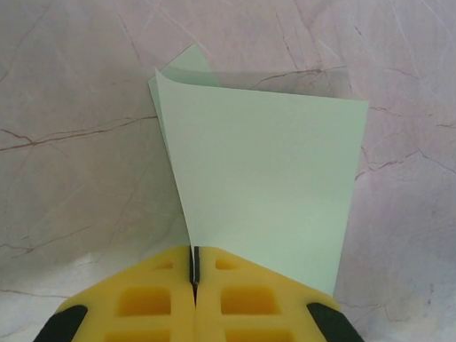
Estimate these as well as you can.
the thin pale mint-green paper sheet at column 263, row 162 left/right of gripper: right
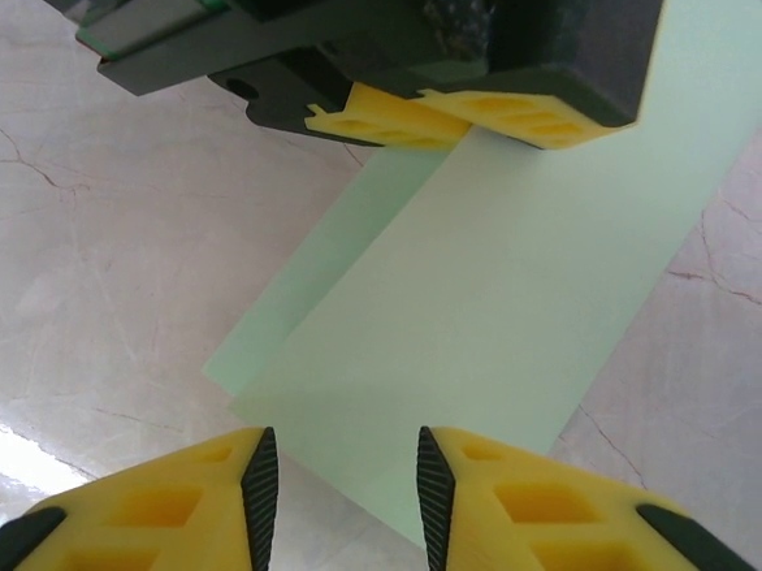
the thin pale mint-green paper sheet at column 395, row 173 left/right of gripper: right
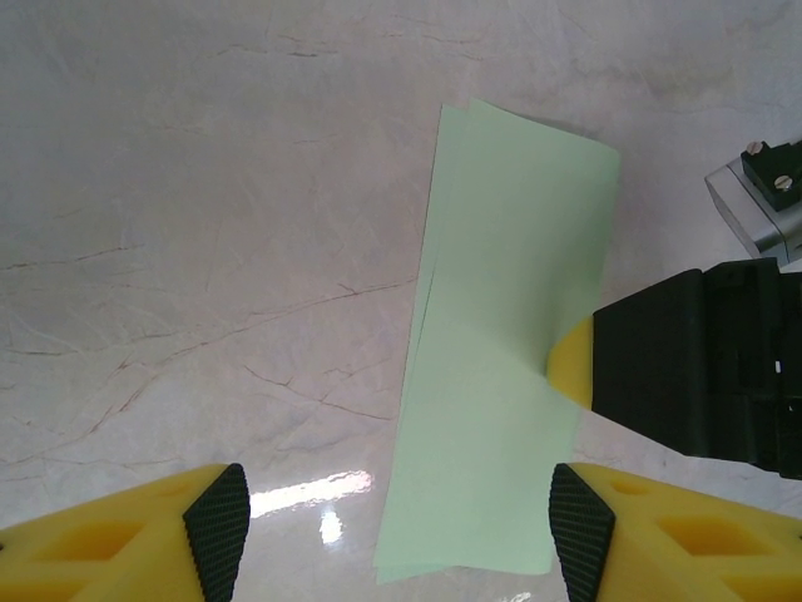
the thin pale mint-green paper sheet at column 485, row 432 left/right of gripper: right
